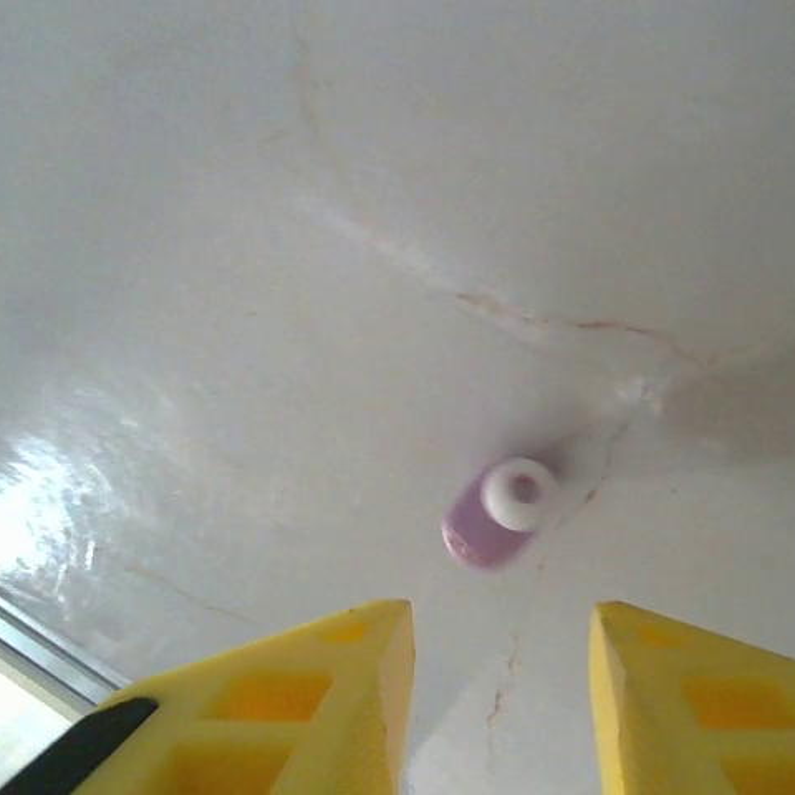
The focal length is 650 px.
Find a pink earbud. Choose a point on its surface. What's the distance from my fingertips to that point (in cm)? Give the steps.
Where the fingertips would meet: at (501, 631), depth ≈ 9.4 cm
Pink earbud: at (497, 514), depth ≈ 12.2 cm
Ahead = object depth - fingertip depth = 12.2 - 9.4 = 2.8 cm
Right of the fingertips ≈ 0.0 cm
Down from the fingertips ≈ -1.2 cm
Distance = sqrt(ahead^2 + right^2 + down^2) = sqrt(2.8^2 + 0.0^2 + (-1.2)^2) = 3.0 cm
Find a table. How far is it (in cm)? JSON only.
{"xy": [794, 199], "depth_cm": 8.5}
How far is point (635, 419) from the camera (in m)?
0.11
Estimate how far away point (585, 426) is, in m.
0.12
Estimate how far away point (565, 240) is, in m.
0.10
